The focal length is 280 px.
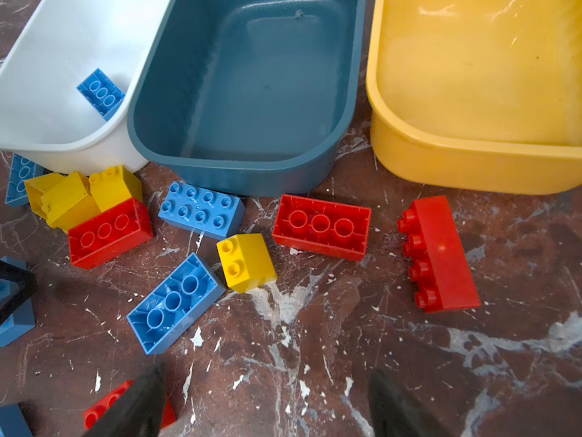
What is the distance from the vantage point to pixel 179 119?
0.25 meters

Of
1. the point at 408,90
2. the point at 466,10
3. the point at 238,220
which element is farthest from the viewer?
the point at 466,10

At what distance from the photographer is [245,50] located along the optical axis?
0.29 m

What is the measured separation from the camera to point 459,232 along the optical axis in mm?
209

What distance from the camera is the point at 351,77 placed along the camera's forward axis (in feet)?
0.60

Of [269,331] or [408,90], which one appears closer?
[269,331]

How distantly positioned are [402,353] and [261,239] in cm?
11.6

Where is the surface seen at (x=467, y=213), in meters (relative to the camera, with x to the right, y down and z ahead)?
(0.125, -0.003, 0.213)

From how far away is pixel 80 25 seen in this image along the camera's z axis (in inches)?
11.93

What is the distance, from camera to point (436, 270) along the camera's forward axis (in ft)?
0.56

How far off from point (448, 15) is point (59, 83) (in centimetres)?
40.4

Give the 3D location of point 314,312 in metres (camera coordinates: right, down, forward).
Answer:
(0.015, 0.062, 0.199)

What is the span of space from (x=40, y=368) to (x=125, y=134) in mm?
190

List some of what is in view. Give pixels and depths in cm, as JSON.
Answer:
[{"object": "white tub", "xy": [61, 151], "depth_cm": 20.2}, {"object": "yellow tub", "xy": [476, 172], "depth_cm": 18.4}, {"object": "teal tub", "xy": [232, 172], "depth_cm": 18.5}, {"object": "legos", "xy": [202, 209], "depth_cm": 21.8}, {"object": "marble floor", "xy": [519, 356], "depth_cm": 18.0}, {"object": "red brick", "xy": [110, 233], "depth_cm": 21.5}]

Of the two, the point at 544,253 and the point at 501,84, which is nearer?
the point at 544,253

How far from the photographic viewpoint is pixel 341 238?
0.20 meters

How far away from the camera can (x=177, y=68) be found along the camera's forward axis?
243mm

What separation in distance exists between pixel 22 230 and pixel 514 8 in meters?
0.50
